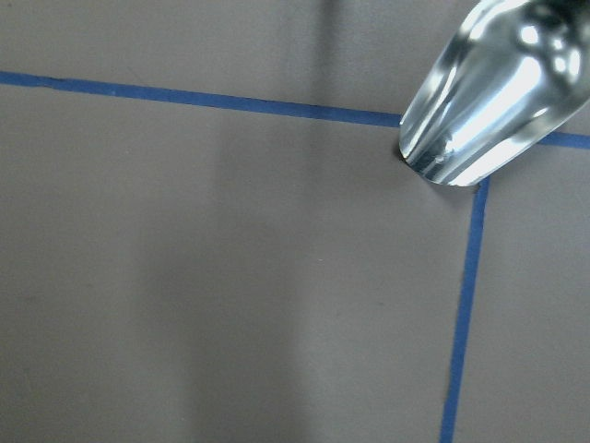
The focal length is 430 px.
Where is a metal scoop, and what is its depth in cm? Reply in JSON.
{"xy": [509, 78], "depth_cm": 29.1}
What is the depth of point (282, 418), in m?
0.33
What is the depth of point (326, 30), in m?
0.32
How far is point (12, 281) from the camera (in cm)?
34.0
